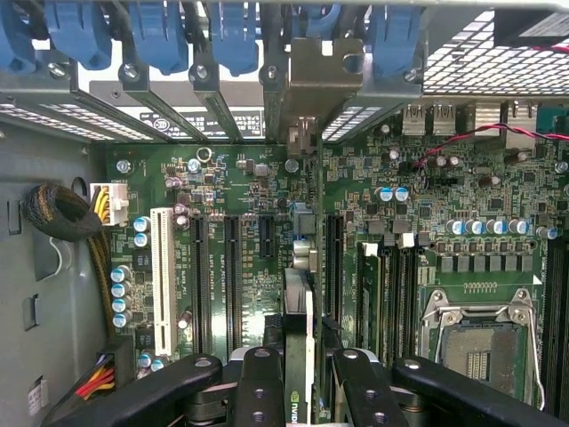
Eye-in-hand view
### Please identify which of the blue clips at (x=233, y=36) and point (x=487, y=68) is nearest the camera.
I'd say the blue clips at (x=233, y=36).

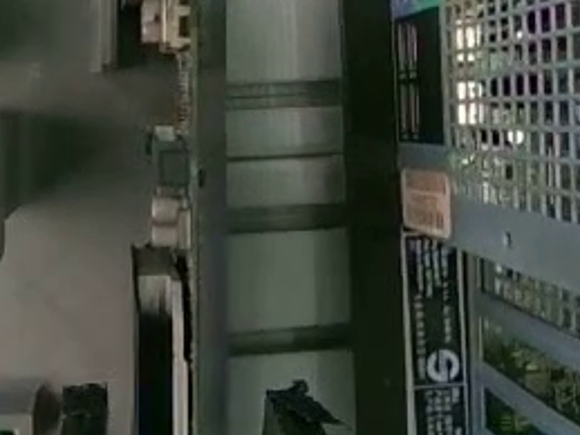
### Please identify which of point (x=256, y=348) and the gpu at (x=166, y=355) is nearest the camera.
I'd say the gpu at (x=166, y=355).

